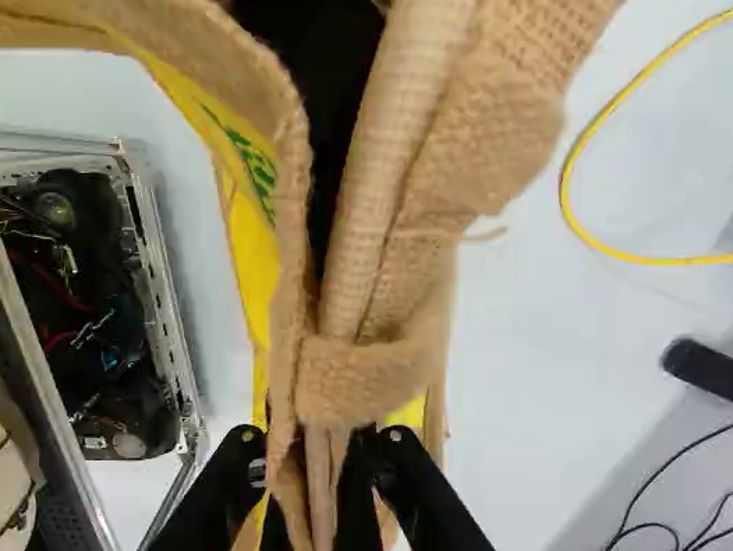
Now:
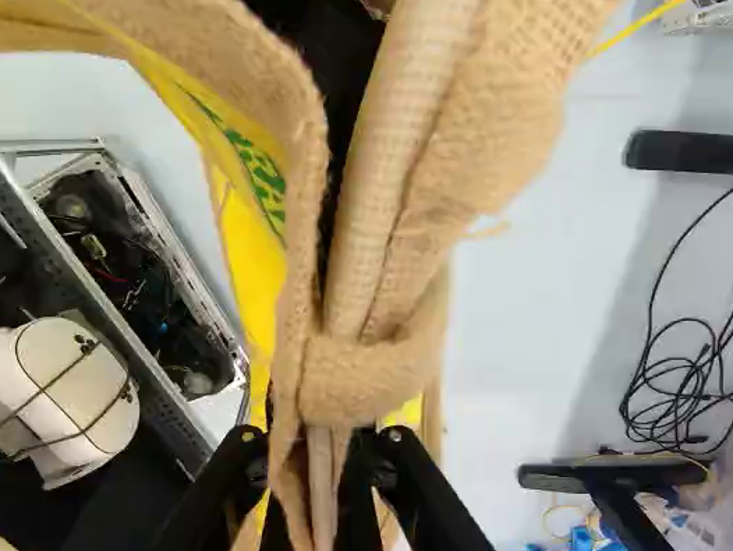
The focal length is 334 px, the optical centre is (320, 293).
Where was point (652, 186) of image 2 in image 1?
[678, 393]
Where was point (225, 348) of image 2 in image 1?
[177, 408]
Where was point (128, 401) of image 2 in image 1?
[19, 528]
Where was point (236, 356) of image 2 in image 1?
[186, 421]
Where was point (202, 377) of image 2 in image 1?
[137, 442]
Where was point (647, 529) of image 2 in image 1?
out of view
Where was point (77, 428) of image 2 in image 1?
out of view
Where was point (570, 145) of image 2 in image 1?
[617, 328]
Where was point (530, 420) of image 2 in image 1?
out of view
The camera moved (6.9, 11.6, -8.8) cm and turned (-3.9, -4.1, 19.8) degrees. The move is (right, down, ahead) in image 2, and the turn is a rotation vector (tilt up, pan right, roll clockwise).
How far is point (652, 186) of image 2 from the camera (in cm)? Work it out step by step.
In image 1: (678, 393)
Lens distortion: too large to triangulate
Estimated depth ≈ 64.5 cm
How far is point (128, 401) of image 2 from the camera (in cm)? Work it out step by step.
In image 1: (19, 528)
Lens distortion: too large to triangulate
Estimated depth ≈ 37.6 cm
